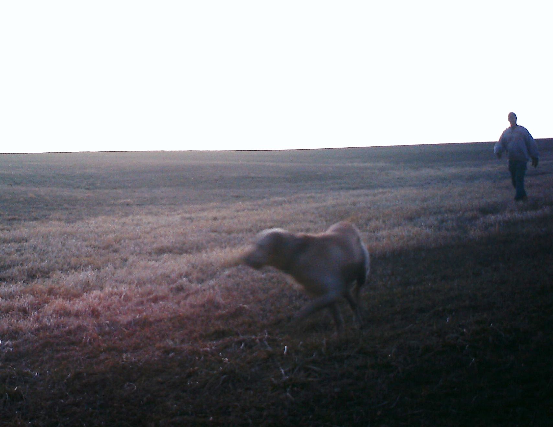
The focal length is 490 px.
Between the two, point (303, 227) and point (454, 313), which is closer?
point (454, 313)

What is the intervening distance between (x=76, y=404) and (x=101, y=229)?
11.6 m

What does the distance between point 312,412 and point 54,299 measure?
479 cm

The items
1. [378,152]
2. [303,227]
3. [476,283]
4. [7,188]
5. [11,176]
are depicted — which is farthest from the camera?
[378,152]

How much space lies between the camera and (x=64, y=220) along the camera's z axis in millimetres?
18531

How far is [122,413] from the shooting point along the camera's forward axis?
4004mm

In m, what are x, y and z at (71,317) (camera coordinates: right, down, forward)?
(-2.57, 1.30, 6.15)

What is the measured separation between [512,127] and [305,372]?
11.1 metres

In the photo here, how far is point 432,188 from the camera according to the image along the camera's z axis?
919 inches

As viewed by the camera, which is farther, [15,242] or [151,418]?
[15,242]

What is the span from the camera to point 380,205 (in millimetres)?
16250

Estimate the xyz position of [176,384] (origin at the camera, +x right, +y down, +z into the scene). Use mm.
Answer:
(-886, 1509, 4348)

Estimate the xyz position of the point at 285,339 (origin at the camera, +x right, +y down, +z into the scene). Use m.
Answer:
(0.09, 1.31, 5.11)

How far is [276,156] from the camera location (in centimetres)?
7038

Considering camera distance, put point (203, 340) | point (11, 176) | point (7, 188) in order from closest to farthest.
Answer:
point (203, 340) → point (7, 188) → point (11, 176)

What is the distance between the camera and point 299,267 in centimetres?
442

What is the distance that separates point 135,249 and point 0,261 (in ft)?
8.92

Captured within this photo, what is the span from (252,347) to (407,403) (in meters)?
1.75

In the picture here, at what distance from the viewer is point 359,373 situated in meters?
4.28

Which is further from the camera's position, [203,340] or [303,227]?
[303,227]

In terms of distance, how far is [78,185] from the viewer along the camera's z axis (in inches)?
1314

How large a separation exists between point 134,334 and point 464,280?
4.21 meters

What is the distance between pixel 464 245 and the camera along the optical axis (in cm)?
859
